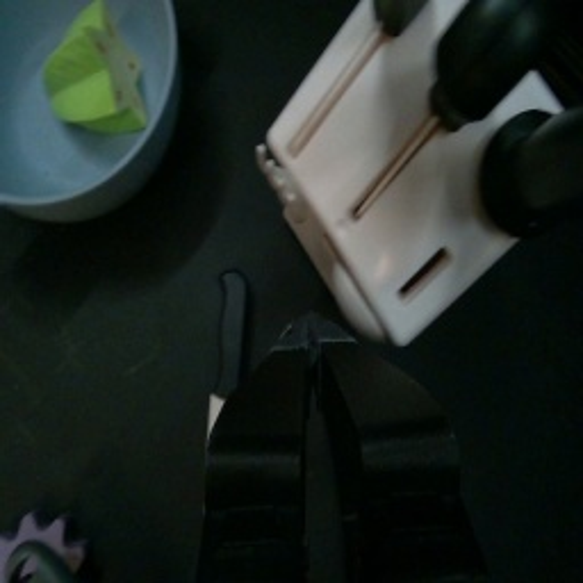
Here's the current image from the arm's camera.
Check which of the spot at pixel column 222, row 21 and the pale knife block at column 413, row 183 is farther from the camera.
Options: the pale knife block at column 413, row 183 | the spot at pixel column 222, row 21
the spot at pixel column 222, row 21
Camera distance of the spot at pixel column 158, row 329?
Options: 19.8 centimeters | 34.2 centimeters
19.8 centimeters
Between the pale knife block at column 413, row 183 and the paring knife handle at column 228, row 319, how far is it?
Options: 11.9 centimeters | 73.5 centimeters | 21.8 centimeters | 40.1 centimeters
11.9 centimeters
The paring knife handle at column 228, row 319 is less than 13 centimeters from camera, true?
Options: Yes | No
No
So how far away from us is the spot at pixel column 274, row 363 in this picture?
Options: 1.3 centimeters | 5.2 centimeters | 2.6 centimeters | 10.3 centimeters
10.3 centimeters
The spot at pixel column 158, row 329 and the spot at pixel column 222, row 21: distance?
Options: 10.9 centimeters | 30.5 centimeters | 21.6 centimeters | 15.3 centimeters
15.3 centimeters
